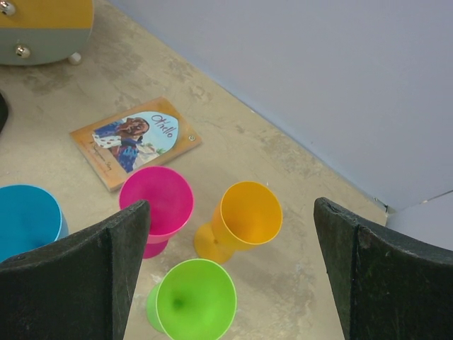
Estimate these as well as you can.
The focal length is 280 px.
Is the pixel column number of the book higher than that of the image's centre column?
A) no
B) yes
A

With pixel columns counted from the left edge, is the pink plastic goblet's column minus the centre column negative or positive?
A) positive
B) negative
B

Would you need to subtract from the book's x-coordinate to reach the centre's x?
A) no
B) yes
A

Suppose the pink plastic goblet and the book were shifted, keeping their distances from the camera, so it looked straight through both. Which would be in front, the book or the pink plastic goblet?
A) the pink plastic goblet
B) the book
A

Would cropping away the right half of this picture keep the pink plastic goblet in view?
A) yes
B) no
A

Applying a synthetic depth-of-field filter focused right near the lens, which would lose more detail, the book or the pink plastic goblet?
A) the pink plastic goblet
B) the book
B

